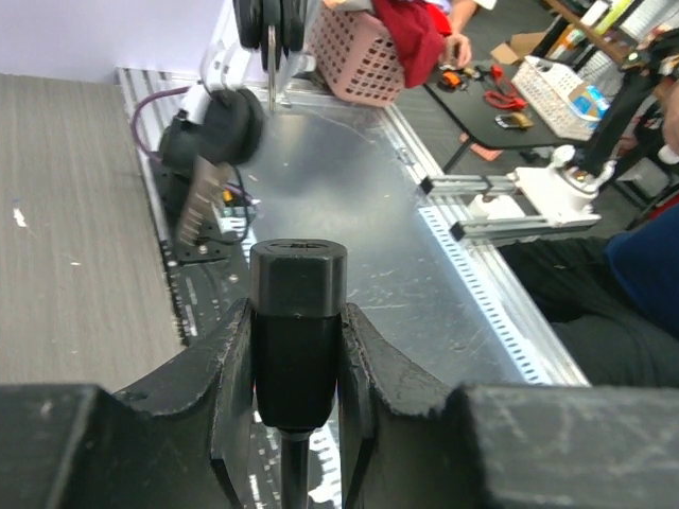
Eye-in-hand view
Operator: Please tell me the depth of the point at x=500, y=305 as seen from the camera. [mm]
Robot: approximately 776 mm
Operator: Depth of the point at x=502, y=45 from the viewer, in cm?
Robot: approximately 387.9 cm
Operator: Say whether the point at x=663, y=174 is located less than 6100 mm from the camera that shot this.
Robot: yes
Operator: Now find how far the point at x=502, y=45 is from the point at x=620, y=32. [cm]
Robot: approximately 121.7 cm
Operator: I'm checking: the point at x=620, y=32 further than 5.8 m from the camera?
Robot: no
